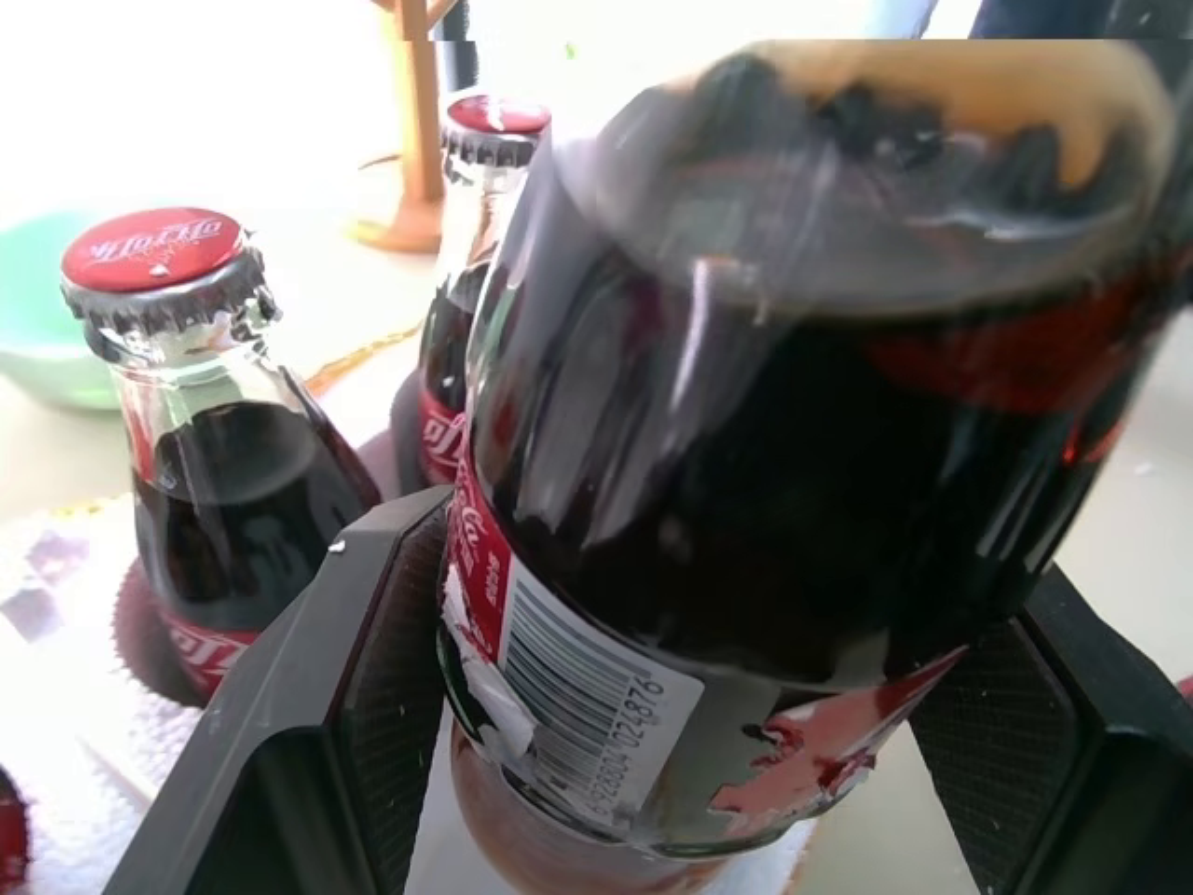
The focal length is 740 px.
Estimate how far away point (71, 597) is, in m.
0.17
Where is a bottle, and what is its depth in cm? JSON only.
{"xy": [491, 131], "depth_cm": 17.0}
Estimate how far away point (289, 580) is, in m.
0.15
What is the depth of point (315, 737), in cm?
5.7
